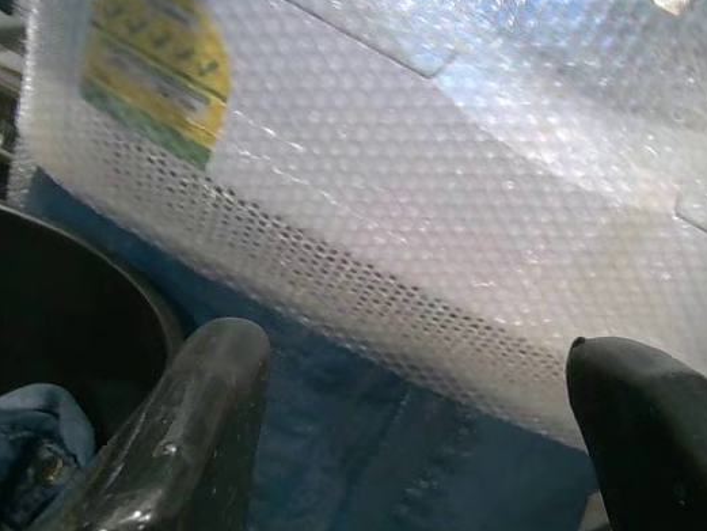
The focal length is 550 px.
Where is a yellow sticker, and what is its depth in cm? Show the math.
Location: (155, 75)
Endpoints: (93, 19), (225, 99)
Apparent size = √((225 - 93)² + (99 - 19)²) = 154 px
True size ≈ 7.8 cm
Distance from the camera = focal length · true size / apparent size = 550 · 7.8 / 154 = 27.9 cm
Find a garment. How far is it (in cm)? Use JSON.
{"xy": [10, 456], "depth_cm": 32.1}
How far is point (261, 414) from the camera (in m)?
0.089
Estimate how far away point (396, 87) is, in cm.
26.5
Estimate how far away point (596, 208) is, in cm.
28.5
